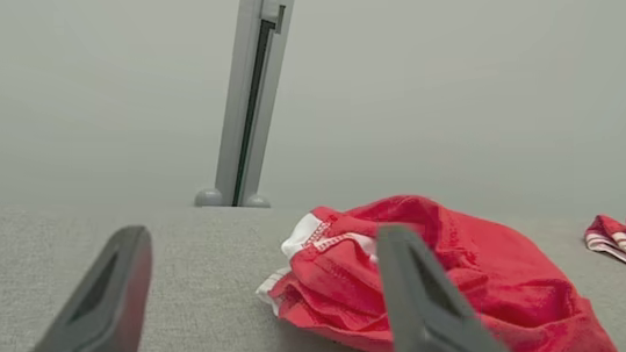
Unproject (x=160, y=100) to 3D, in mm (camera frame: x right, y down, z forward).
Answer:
(-201, -100, 751)

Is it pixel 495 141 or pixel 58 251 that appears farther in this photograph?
pixel 495 141

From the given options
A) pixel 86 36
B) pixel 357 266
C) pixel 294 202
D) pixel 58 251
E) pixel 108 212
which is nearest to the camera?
pixel 357 266

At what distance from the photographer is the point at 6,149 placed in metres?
0.713

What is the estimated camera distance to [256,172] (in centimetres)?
82.9

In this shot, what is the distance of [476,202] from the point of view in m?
0.958

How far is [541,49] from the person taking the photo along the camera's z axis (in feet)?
2.867

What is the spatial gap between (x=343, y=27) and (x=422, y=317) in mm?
724

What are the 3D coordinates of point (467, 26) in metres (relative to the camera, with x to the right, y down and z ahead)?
(0.215, -0.209, 0.822)

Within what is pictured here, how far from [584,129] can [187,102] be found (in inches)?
25.31

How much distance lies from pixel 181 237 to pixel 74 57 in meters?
0.388

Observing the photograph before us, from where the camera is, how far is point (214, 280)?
36.9 centimetres

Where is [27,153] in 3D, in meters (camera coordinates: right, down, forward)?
(-0.373, -0.029, 0.725)

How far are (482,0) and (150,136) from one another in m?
0.493

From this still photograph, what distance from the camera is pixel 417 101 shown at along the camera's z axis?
0.851 meters

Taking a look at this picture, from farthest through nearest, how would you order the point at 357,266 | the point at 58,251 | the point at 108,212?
the point at 108,212 → the point at 58,251 → the point at 357,266

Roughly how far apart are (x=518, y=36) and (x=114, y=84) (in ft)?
1.877

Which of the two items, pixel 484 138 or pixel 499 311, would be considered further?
pixel 484 138

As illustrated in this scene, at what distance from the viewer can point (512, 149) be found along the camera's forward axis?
0.937m

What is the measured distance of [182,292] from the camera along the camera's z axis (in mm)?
348

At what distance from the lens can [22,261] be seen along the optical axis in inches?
13.72

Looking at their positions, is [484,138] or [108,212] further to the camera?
[484,138]

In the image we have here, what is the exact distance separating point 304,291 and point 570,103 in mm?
779
